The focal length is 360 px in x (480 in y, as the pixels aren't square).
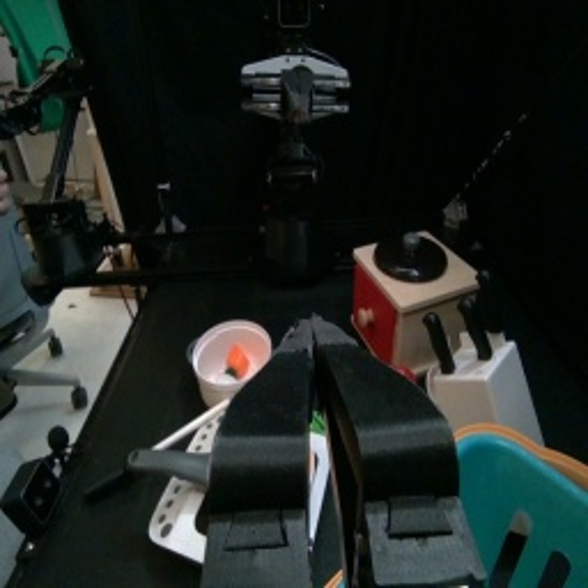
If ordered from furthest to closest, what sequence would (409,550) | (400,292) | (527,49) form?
1. (527,49)
2. (400,292)
3. (409,550)

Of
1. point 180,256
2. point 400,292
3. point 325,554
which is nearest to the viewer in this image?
point 325,554

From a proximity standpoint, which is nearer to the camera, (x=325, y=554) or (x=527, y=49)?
(x=325, y=554)

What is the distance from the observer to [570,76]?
0.628 meters

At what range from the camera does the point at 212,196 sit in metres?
0.980

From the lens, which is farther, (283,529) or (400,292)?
(400,292)

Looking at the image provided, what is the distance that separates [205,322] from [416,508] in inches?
26.72

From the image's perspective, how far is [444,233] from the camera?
3.253ft

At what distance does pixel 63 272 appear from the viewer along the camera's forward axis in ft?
2.519

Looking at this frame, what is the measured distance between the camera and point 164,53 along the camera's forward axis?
835mm

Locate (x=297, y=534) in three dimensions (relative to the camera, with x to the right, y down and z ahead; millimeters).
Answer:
(0, 35, 69)

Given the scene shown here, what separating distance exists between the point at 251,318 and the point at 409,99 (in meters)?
0.567

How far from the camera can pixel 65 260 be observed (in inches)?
30.10

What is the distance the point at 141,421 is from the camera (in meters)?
0.529

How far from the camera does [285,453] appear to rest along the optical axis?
0.072 meters

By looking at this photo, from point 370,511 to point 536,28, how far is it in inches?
35.26

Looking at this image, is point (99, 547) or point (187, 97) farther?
point (187, 97)

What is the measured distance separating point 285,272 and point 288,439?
0.748 m

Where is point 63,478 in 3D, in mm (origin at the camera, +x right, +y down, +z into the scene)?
(-300, 180, 460)

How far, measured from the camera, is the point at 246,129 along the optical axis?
908mm

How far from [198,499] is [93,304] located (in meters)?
2.106

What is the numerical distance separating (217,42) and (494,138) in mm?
682

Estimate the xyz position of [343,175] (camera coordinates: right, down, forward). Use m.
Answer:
(0.128, -0.236, 0.973)
